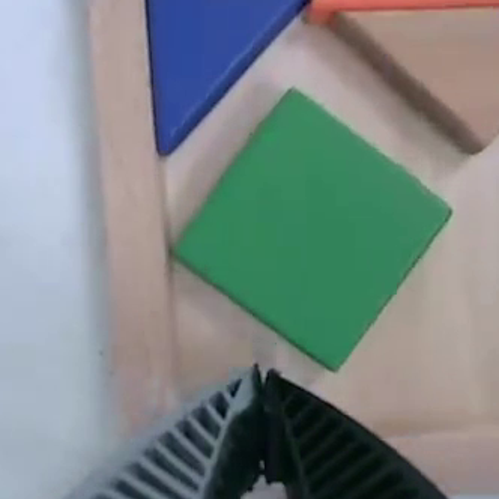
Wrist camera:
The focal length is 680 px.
> If I poke the left side of the green square, as seen in the image, does it move closer to the brown triangle?
yes
> If the camera had to face away from the brown triangle, which way would it rotate, left or right?
left
> If the items were numbered upward starting from the bottom of the picture, which of the green square or the brown triangle gets the larger number?
the brown triangle
